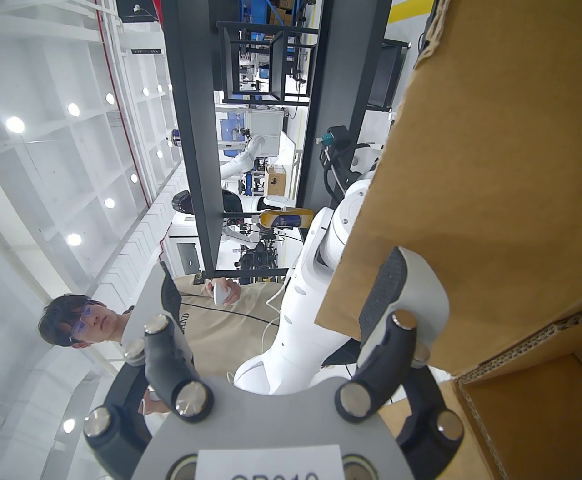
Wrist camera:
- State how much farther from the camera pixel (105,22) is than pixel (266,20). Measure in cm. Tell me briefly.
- Looks like 81.5 cm.
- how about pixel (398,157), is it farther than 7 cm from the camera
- Yes
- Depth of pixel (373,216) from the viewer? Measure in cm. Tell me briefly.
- 11.4 cm, roughly.
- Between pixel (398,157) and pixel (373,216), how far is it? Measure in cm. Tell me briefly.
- 3.1 cm
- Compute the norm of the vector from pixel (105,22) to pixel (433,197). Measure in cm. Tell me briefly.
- My estimate is 601.4 cm.
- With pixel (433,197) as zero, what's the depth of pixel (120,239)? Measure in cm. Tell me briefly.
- By about 447.1 cm.
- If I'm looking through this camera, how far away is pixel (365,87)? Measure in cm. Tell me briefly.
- Looks like 40.5 cm.
